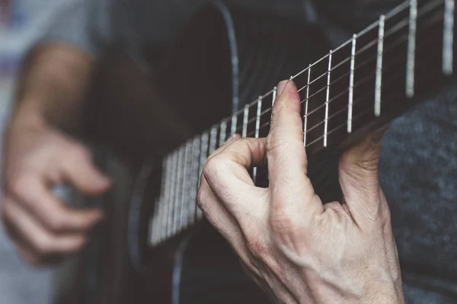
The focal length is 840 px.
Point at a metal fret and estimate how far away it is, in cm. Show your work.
Pixel: (379, 66)
Endpoints: (377, 116), (381, 15)
Size in pixels = sqrt((381 - 377)^2 + (116 - 15)^2) = 101 px
Physical size: about 4.6 cm
Distance from the camera = focal length * physical size / size in pixels = 840 * 4.6 / 101 = 38.3 cm
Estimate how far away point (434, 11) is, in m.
0.36
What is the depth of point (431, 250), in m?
0.48
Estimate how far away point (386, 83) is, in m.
0.38
